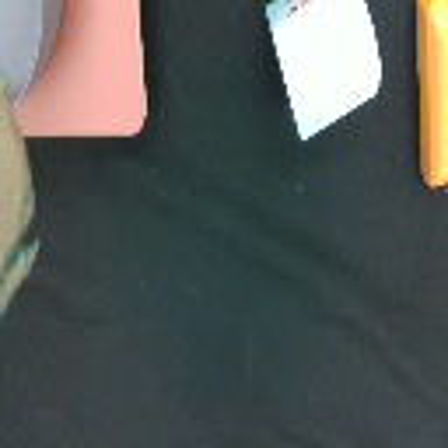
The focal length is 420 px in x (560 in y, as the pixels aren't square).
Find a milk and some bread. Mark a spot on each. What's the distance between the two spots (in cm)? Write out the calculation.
Milk: pixel (327, 61), depth ≈ 23.5 cm
Bread: pixel (435, 96), depth ≈ 29.1 cm
Offset across the image ≈ 8.6 cm
Depth offset = 29.1 − 23.5 = 5.6 cm
Straight-line distance = √(offset across the image² + depth offset²) = √(8.6² + 5.6²) = 10.3 cm
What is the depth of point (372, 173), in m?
0.318
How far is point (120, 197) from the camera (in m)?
0.323
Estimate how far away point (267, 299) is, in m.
0.353
